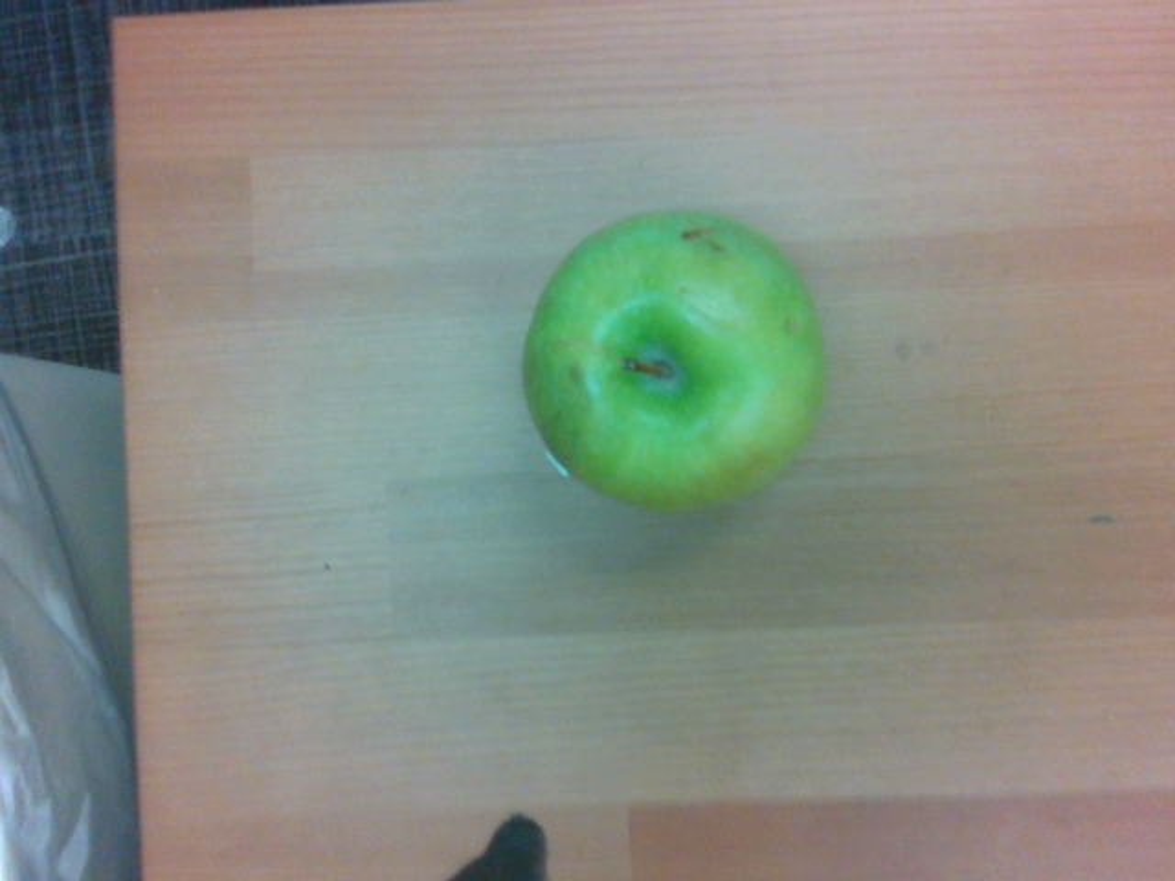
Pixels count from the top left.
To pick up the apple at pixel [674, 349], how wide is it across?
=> about 0.068 meters
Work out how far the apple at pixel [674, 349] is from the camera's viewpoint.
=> about 0.244 meters
